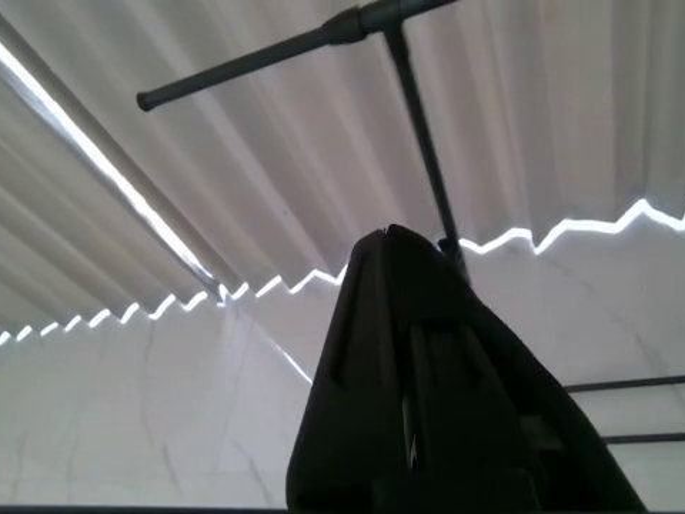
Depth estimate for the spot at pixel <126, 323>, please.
Around 79.6 inches.

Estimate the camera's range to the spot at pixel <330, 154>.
Around 53.2 inches.

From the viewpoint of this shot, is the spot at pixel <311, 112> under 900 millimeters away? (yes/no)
No.

